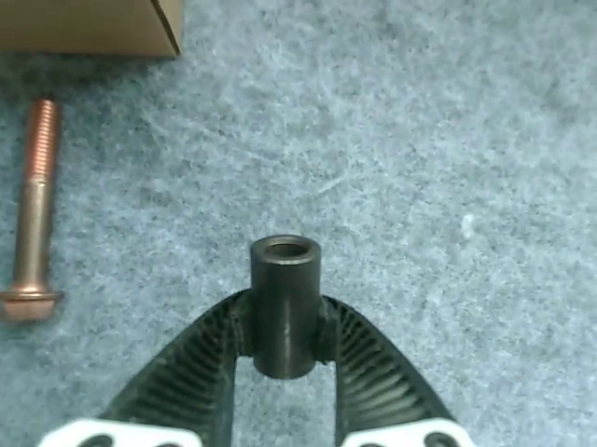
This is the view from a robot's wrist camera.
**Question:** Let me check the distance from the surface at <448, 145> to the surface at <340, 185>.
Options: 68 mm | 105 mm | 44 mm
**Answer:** 44 mm

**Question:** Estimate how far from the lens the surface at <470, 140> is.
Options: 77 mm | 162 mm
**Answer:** 162 mm

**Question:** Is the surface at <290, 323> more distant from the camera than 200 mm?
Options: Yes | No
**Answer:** No

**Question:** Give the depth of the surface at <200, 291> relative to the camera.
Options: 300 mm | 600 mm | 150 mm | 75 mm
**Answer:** 150 mm

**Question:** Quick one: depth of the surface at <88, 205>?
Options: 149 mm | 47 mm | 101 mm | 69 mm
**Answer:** 149 mm

